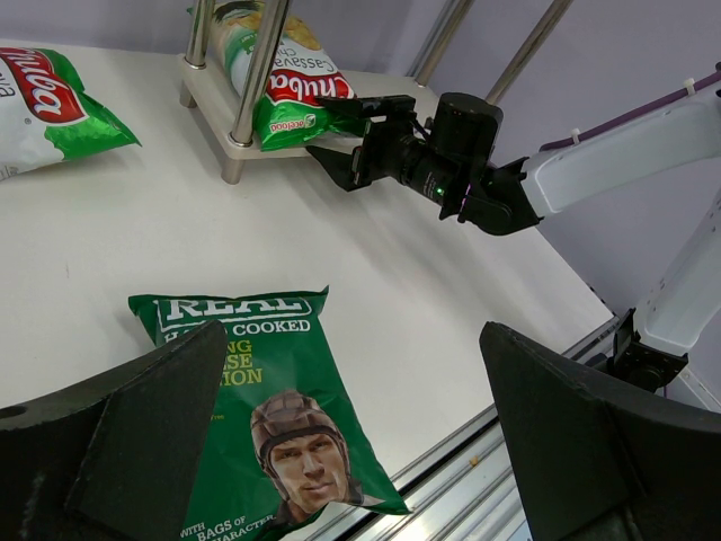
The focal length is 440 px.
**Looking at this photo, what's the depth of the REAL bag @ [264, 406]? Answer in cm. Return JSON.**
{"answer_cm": 35.1}

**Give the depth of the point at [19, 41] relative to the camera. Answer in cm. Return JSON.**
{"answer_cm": 58.5}

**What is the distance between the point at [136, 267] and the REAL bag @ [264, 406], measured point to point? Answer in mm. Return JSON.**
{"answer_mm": 215}

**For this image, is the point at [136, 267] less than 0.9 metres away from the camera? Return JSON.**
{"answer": true}

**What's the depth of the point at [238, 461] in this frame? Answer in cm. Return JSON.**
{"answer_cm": 31.6}

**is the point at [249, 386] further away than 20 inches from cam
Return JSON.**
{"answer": false}

